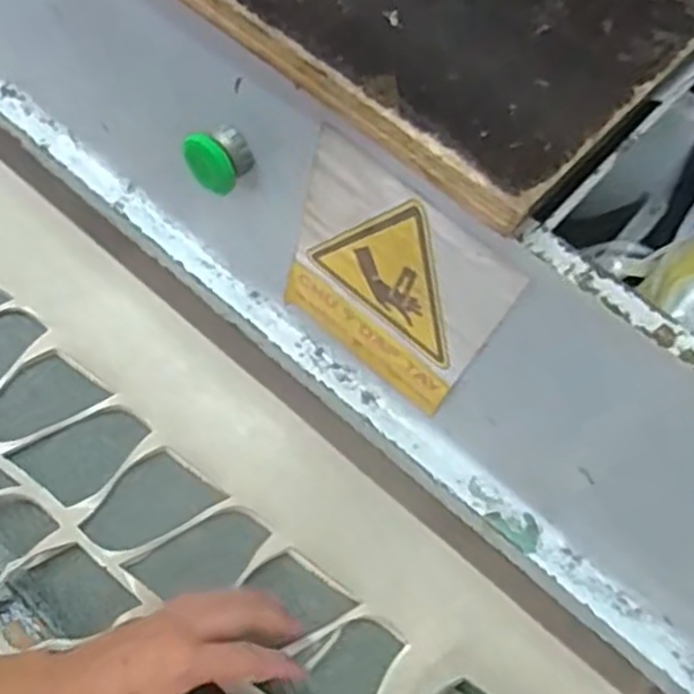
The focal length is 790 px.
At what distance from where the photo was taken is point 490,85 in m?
0.39

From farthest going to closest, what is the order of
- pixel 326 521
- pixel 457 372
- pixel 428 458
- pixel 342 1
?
pixel 326 521 → pixel 428 458 → pixel 457 372 → pixel 342 1

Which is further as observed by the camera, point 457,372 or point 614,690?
point 614,690

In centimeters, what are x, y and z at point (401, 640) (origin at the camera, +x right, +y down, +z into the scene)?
(3.7, 21.1, 56.0)

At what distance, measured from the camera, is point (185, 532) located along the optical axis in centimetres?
58.0

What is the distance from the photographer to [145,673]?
45.0 centimetres

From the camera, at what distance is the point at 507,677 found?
0.55m

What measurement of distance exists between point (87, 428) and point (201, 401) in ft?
0.30

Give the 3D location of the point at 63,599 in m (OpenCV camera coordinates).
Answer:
(-0.204, 0.183, 0.533)

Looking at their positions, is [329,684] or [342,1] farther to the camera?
[329,684]

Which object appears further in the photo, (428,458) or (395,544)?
(395,544)

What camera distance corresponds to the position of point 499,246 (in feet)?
1.22

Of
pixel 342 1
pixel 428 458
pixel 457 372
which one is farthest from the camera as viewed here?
pixel 428 458

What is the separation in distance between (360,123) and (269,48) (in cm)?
5.9

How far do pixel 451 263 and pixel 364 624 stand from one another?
292 millimetres

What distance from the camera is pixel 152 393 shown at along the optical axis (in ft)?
2.02

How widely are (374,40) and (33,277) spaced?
1.280 ft

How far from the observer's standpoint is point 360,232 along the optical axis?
0.44 metres

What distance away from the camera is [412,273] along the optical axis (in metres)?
0.43

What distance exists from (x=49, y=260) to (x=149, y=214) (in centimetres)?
13.2

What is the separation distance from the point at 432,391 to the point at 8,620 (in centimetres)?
33.9

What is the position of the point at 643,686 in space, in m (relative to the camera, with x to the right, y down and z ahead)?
(0.201, 0.237, 0.564)

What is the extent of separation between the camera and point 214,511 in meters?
0.58
